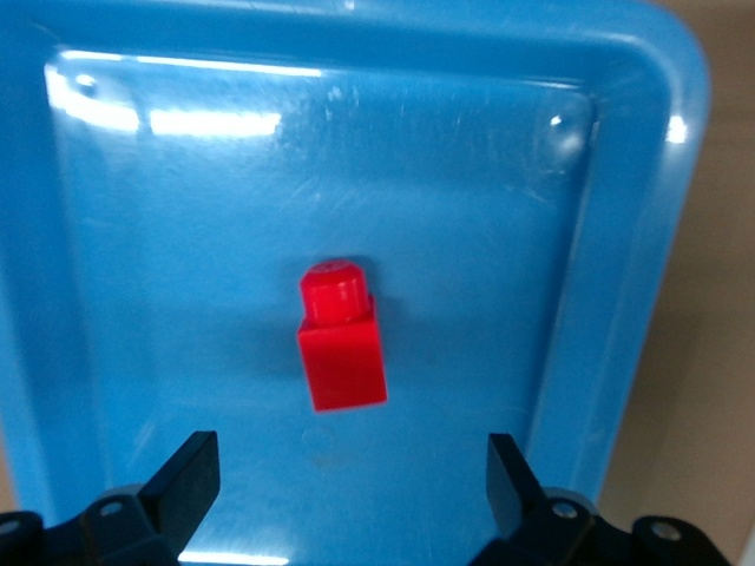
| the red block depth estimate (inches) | 7 |
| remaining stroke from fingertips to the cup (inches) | not in frame |
